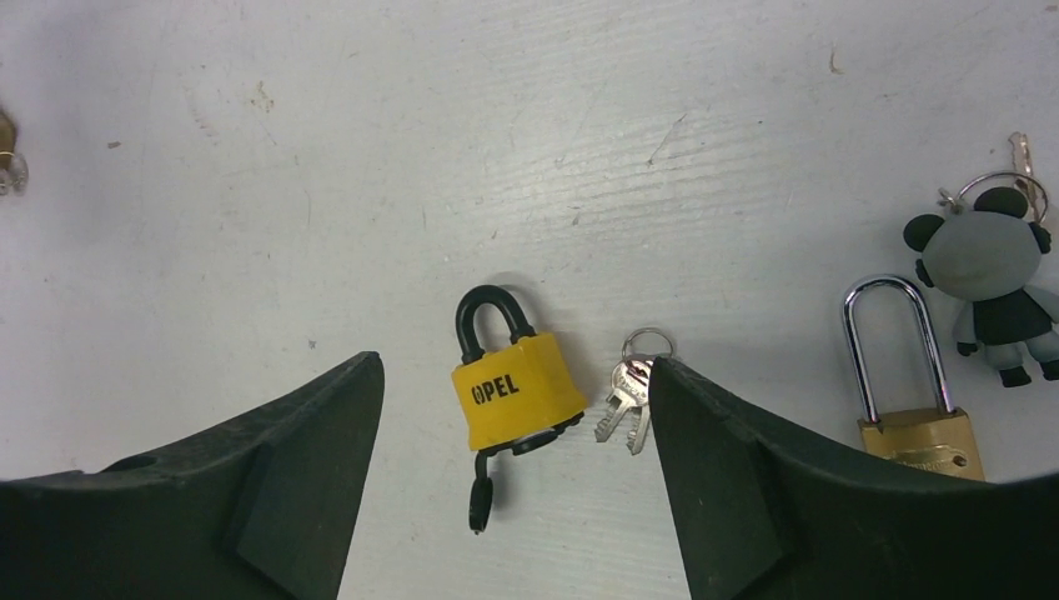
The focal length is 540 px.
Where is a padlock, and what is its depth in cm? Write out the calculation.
Pixel: (523, 403)
Opposite edges: (463, 411), (585, 396)
Span in pixels = √((585 - 463)² + (411 - 396)²) = 123 px
True span ≈ 4.9 cm
Distance = focal length · true span / span in pixels = 540 · 4.9 / 123 = 21.5 cm
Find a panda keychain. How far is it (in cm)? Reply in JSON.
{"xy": [979, 246], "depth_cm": 15.4}
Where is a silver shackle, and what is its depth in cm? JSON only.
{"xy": [884, 280], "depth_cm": 17.4}
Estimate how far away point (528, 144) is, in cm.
22.1
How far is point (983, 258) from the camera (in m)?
0.154
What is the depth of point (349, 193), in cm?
26.0
